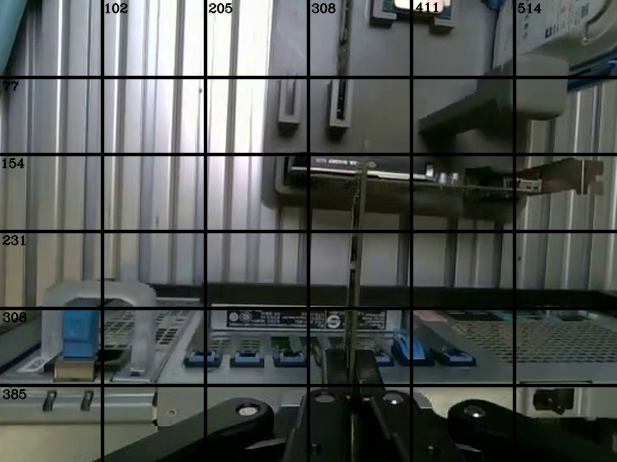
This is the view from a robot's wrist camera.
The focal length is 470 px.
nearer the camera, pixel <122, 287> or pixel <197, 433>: pixel <197, 433>
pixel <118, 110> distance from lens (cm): 34.4
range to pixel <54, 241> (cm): 34.2
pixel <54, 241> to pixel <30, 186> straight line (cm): 4.3
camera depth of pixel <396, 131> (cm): 35.9
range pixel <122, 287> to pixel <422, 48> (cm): 27.8
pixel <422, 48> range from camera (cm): 35.9
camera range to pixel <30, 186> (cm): 33.9
